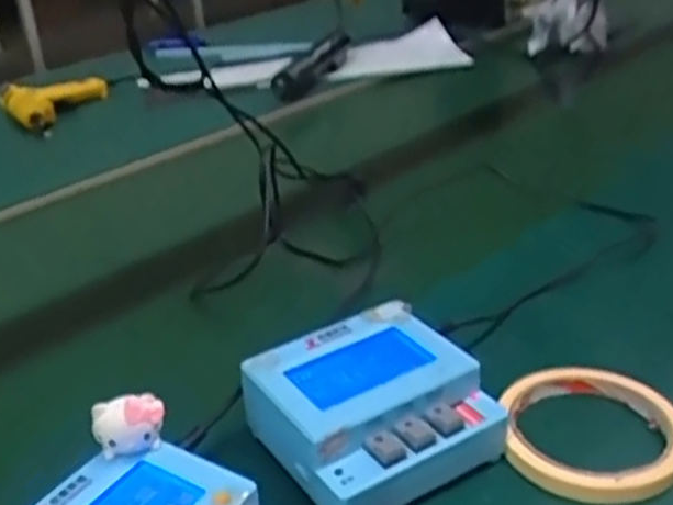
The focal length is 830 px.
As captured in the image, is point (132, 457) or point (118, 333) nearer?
point (132, 457)

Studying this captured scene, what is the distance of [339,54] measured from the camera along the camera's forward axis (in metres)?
1.10

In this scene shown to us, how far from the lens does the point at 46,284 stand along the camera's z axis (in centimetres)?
74.5

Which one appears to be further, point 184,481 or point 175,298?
point 175,298

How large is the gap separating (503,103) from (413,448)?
924mm

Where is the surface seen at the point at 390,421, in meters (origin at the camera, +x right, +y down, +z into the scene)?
(0.026, 0.081, 0.402)

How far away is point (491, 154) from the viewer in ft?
4.11

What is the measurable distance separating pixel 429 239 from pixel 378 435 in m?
0.33

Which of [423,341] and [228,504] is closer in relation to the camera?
[228,504]

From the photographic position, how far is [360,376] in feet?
1.39

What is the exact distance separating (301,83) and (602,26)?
1.364 feet

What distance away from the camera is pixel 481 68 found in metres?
1.20

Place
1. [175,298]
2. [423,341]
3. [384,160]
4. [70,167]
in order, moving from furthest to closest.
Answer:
[384,160]
[70,167]
[175,298]
[423,341]

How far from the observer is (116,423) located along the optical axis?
364 mm

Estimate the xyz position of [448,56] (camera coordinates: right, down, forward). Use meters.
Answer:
(0.161, -0.281, 1.203)

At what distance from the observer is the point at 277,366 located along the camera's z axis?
0.43m

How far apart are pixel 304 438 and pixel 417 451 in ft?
0.18

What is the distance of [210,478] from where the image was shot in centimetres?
36.3

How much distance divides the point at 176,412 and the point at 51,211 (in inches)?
8.83

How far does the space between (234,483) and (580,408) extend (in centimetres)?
21.6

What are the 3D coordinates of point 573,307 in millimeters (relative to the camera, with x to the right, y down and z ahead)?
(162, 38, 576)

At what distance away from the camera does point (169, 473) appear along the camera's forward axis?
0.37 meters

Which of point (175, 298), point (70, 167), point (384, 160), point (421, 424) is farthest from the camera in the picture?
point (384, 160)
